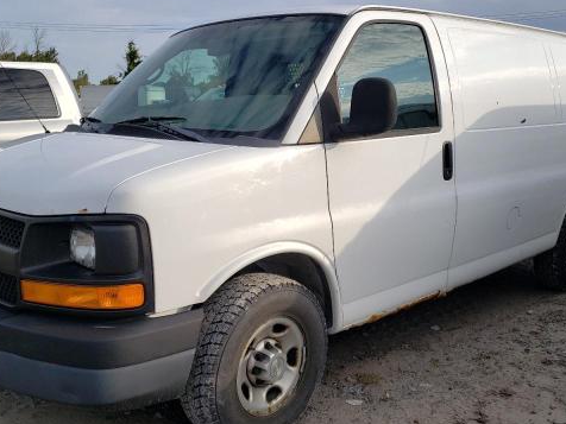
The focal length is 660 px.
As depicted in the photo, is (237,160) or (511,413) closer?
(237,160)

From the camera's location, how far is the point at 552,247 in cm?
518

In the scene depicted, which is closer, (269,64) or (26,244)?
(26,244)

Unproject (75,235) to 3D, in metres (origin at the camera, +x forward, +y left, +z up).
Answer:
(2.58, 0.81, -0.09)

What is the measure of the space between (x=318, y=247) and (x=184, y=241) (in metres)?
0.77

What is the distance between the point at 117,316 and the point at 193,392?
50 cm

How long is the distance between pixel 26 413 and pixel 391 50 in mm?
2769

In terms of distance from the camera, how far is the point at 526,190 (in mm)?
4592

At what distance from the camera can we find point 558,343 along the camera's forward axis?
176 inches

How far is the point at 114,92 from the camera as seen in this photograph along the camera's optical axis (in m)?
4.09

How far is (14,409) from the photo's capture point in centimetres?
345

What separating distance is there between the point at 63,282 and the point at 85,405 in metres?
0.48

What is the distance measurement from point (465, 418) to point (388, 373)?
2.12ft

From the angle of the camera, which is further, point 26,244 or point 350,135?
point 350,135

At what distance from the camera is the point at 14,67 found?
6.59 meters

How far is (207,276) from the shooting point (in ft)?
8.87

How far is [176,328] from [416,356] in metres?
2.13

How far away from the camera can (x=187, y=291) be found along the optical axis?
8.66 feet

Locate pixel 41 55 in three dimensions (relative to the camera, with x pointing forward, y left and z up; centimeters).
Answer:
(2990, 1097, 711)

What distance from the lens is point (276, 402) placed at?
309 cm

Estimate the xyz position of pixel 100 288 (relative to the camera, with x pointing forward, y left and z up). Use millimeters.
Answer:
(2486, 692, -289)
